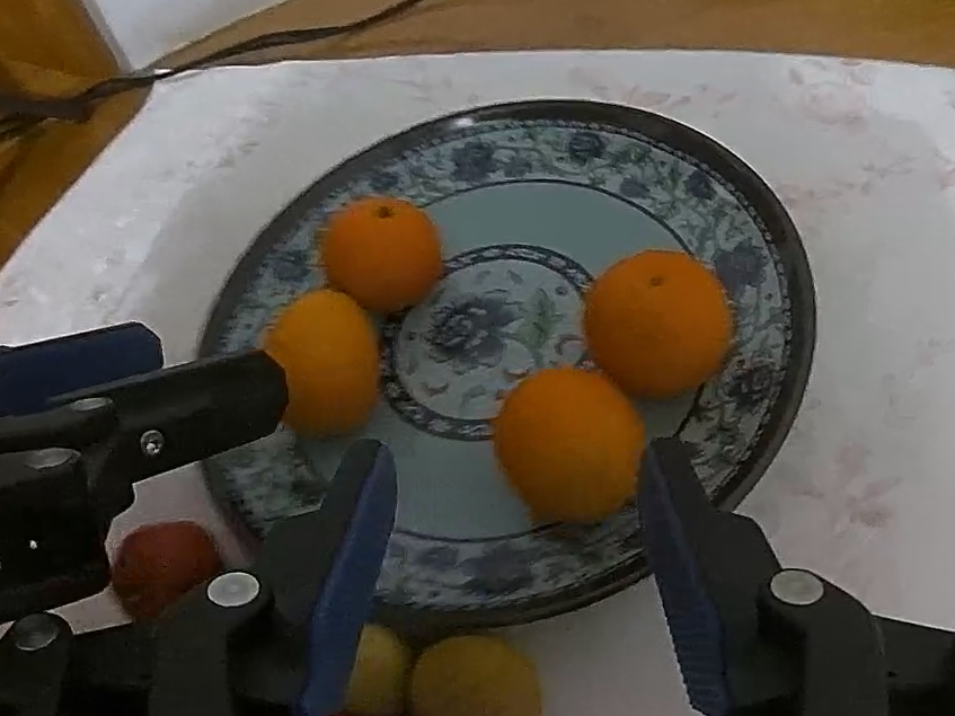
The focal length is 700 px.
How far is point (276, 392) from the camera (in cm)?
13.8
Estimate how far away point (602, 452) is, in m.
0.139
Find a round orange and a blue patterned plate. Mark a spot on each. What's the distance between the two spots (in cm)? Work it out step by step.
Round orange: pixel (660, 311), depth: about 15.2 cm
Blue patterned plate: pixel (540, 195), depth: about 23.0 cm
Gap in the image plane: about 4.2 cm
Depth gap = 23.0 - 15.2 = 7.8 cm
Distance = sqrt(gap in the image plane^2 + depth gap^2) = sqrt(4.2^2 + 7.8^2) = 8.9 cm
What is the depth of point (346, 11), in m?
0.401
